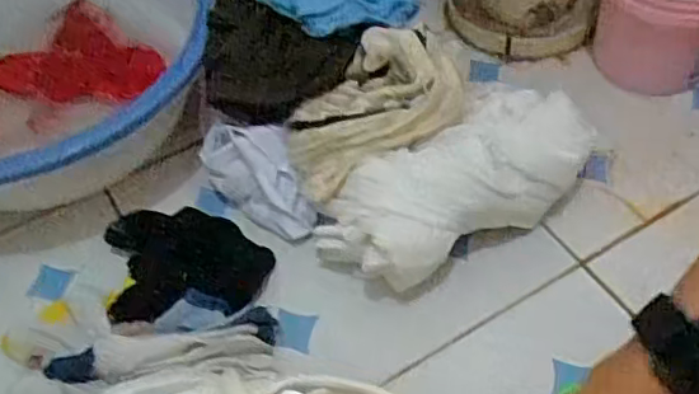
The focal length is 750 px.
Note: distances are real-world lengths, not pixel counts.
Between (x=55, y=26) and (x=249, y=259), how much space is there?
356 millimetres

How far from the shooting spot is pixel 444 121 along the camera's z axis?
0.564m

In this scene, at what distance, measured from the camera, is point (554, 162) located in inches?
22.52

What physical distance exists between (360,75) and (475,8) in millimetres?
216

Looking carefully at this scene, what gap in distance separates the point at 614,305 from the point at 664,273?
0.051 metres

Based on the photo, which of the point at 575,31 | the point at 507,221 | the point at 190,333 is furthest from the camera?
the point at 575,31

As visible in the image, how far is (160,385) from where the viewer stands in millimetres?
477

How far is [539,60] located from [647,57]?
0.330 feet

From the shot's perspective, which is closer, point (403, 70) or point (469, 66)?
point (403, 70)

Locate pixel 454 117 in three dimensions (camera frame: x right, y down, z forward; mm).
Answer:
(79, -60, 565)

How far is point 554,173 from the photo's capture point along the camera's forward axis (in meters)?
0.576

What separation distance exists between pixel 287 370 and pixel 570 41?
0.431m

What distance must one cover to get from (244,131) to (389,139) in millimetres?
124

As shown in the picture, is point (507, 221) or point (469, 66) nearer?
point (507, 221)

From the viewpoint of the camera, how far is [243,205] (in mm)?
636

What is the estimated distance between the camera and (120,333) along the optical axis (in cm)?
53.5

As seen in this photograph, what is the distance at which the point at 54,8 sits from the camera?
79.3 cm

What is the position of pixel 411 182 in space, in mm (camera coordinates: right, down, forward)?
(45, -11, 546)

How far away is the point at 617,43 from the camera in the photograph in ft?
2.337

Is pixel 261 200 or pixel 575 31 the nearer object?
pixel 261 200

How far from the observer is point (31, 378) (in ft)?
1.736

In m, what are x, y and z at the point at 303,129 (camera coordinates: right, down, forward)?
(-0.037, -0.055, 0.600)

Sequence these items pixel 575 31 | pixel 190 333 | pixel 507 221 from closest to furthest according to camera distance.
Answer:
pixel 190 333 < pixel 507 221 < pixel 575 31
